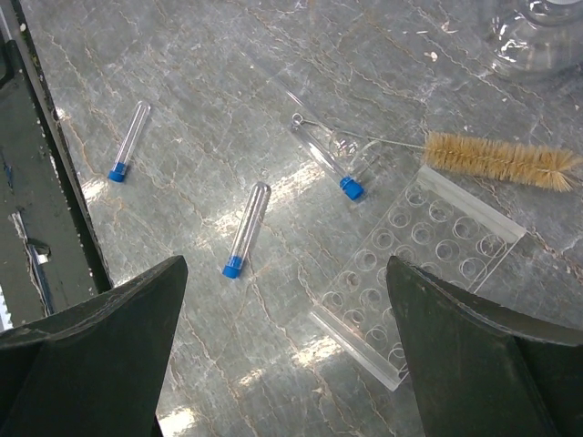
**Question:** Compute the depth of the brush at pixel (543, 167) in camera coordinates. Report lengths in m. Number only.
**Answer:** 0.227

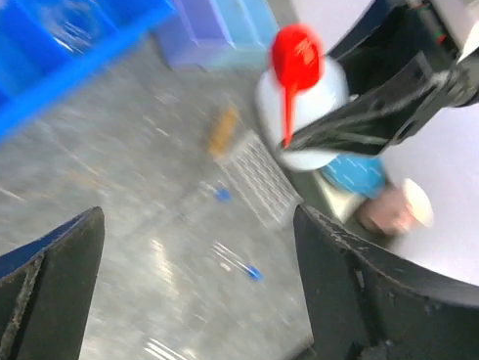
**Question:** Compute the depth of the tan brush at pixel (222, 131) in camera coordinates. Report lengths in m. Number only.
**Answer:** 0.580

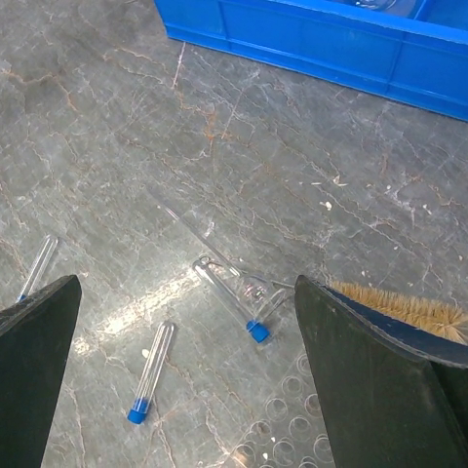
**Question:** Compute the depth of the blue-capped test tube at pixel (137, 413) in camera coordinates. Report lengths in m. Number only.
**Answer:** 0.308

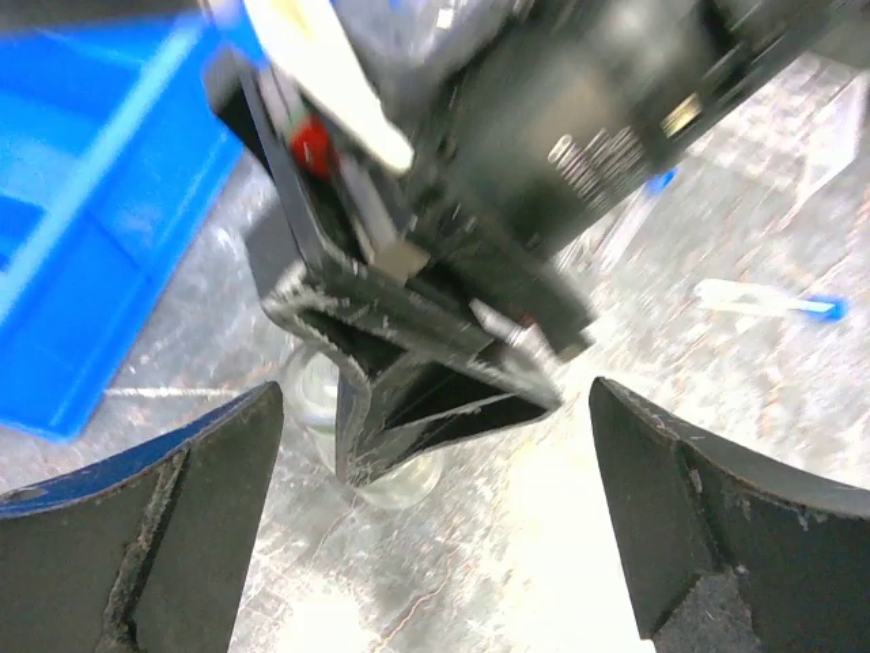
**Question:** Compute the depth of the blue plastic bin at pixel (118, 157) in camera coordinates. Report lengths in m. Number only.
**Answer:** 0.207

